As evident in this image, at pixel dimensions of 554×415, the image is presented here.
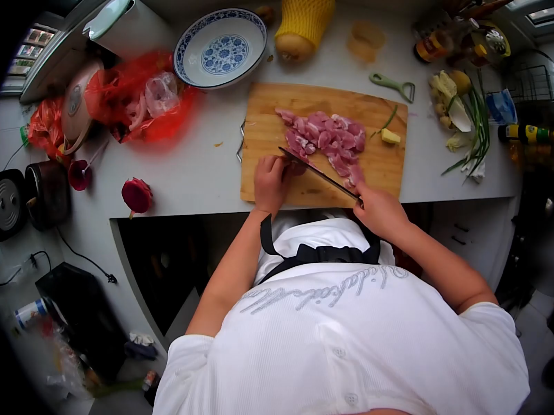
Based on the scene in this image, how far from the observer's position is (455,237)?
0.914 m

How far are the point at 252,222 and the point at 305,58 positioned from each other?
1.262 feet

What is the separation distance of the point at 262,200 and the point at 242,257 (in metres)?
0.127

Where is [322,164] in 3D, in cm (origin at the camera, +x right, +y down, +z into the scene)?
(9.8, -9.6, 45.6)

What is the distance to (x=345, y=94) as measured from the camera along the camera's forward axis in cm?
41.9

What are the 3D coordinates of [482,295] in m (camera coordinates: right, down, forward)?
(0.335, 0.153, 0.205)

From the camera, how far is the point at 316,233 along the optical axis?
380 millimetres

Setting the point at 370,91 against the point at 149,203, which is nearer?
the point at 370,91

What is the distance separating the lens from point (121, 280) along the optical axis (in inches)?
24.38

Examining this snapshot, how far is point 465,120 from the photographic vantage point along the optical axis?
0.357 meters

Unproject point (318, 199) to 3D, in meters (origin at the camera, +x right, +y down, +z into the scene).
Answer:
(0.095, -0.019, 0.484)

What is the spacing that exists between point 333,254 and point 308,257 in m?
0.039

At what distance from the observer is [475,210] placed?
28.70 inches

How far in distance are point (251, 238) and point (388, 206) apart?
26.4cm

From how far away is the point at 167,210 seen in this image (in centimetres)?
54.2

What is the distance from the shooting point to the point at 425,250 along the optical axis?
27.5cm

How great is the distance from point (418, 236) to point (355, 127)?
0.907 feet

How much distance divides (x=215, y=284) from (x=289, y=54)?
1.581 ft

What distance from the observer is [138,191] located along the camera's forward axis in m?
0.457

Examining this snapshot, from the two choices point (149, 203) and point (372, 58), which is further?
point (149, 203)
